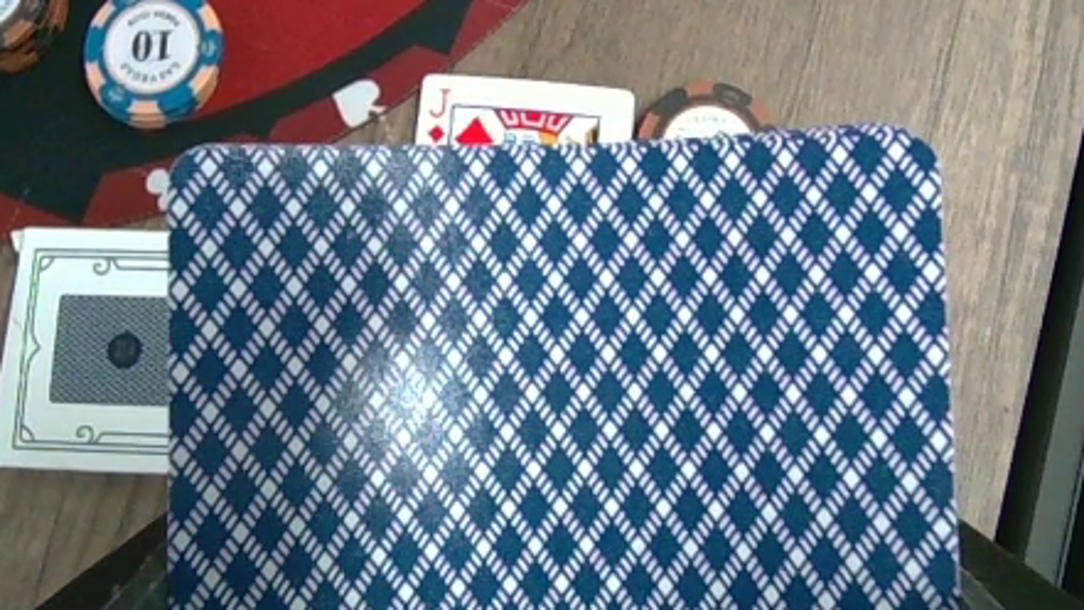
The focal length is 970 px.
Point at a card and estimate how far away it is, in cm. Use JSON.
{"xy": [468, 111], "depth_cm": 28.0}
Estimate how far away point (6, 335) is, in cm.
25.9
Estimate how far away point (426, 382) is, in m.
0.072
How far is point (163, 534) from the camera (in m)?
0.080
